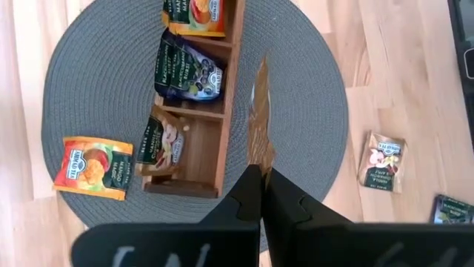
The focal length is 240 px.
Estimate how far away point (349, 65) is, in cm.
33.2
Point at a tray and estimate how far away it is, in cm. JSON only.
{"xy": [214, 111], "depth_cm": 26.5}
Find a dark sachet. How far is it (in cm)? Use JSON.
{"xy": [184, 68], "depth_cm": 24.4}
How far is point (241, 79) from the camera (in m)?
0.306
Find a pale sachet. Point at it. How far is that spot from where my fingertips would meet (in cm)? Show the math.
Where the fingertips would meet: at (261, 177), depth ≈ 11.0 cm
Pale sachet: at (159, 141), depth ≈ 23.0 cm
Forward = object depth - fingertip depth = 23.0 - 11.0 = 12.0 cm
Right of the fingertips ≈ -8.6 cm
Down from the fingertips ≈ -1.4 cm
Distance = √(forward² + right² + down²) = √(12.0² + (-8.6)² + (-1.4)²) = 14.8 cm
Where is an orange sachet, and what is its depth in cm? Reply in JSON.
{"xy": [194, 15], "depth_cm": 25.2}
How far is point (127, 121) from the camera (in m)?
0.280
